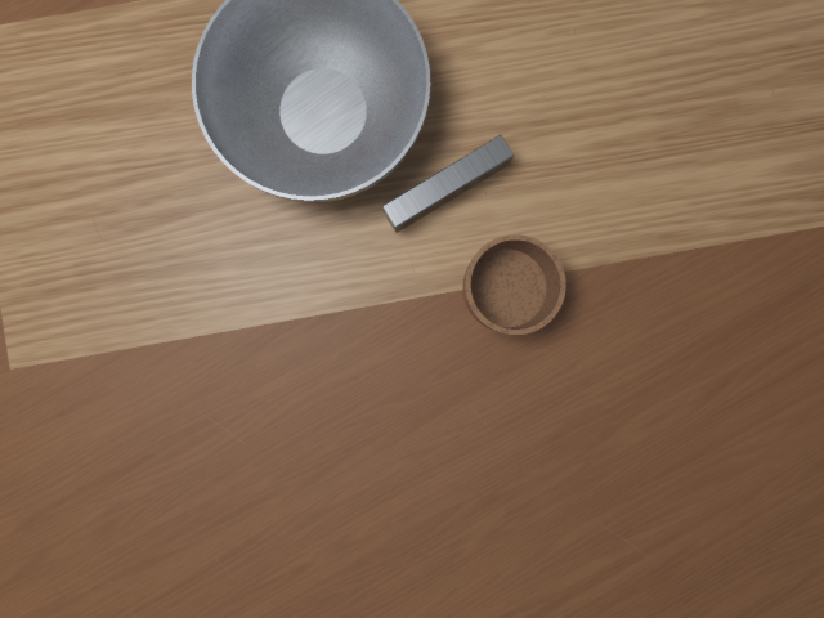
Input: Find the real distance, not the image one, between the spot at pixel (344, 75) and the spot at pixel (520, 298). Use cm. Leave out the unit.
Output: 19.6
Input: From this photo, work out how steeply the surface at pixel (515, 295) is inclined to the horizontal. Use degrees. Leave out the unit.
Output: 0
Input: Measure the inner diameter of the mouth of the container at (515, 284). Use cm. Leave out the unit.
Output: 5.6
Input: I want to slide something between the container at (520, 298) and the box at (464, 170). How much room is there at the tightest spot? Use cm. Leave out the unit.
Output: 4.1
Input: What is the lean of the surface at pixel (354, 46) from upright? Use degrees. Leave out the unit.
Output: 56
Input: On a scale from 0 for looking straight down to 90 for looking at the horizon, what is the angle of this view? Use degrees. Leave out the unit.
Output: 2
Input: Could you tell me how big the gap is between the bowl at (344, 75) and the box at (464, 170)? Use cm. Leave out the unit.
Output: 1.5
